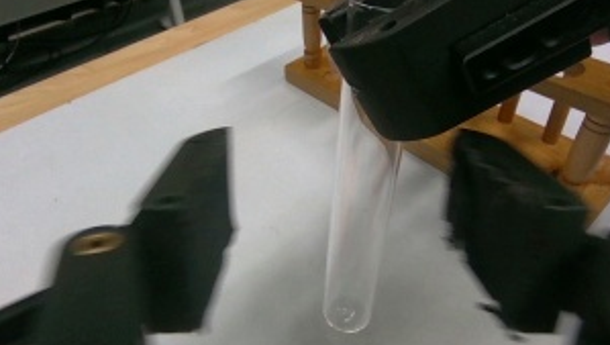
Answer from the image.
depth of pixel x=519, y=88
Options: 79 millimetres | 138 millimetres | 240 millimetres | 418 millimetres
79 millimetres
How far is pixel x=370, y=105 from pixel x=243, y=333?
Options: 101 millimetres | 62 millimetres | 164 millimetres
164 millimetres
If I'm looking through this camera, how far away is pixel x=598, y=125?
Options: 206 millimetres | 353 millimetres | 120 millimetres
206 millimetres
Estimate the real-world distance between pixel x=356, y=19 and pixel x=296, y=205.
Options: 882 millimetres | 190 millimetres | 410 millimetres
190 millimetres
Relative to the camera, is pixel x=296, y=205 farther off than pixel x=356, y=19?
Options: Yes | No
Yes
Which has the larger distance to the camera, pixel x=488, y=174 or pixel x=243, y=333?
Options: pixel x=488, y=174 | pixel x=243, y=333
pixel x=243, y=333
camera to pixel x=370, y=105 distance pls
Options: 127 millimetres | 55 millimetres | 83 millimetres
83 millimetres
